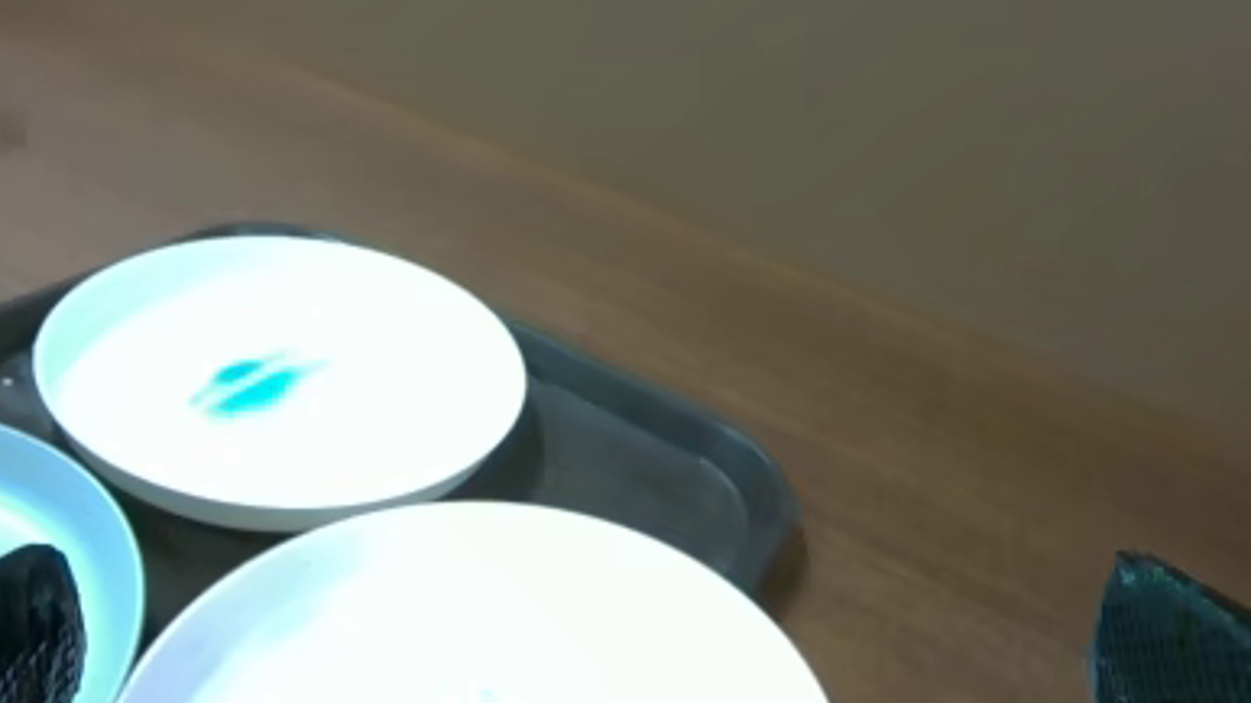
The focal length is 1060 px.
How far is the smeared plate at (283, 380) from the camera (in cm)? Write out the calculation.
Real size: about 18.1 cm
Edges: (40, 383), (523, 383)
Size in the image = 523 - 40 = 483 px
Depth = focal length * real size / size in the image = 1060 * 18.1 / 483 = 39.7 cm
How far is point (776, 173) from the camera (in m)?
0.64
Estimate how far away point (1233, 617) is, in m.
0.08
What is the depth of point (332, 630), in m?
0.31
